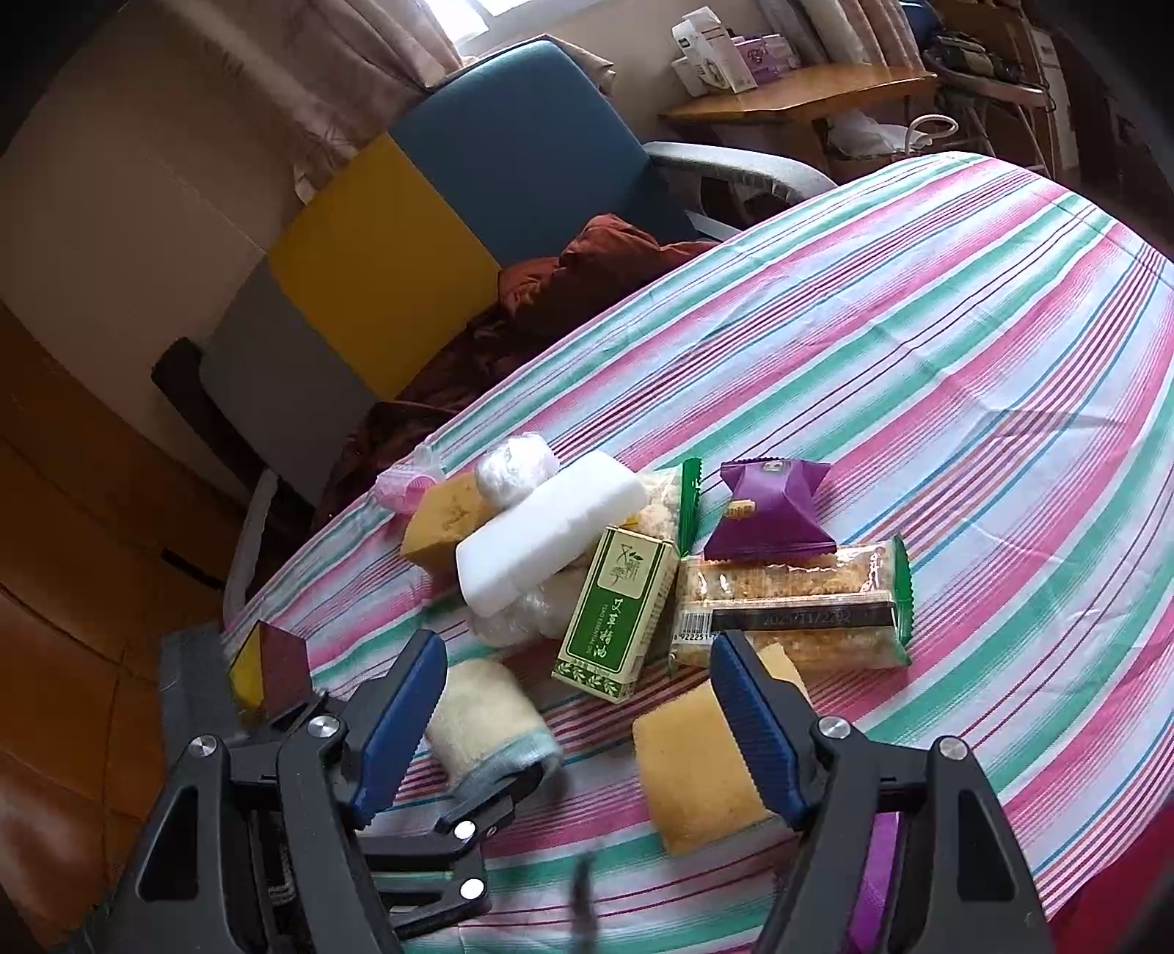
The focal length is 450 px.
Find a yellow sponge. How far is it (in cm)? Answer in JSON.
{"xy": [698, 771], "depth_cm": 13.1}
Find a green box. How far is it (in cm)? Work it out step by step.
Pixel: (621, 612)
Endpoints: (588, 693), (645, 536)
Apparent size = √((645 − 588)² + (693 − 536)²) = 167 px
Real size ≈ 7.0 cm
Distance = focal length × real size ÷ apparent size = 450 × 7.0 ÷ 167 = 18.9 cm
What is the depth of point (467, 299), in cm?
79.0
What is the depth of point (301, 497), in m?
1.027
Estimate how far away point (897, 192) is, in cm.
26.5
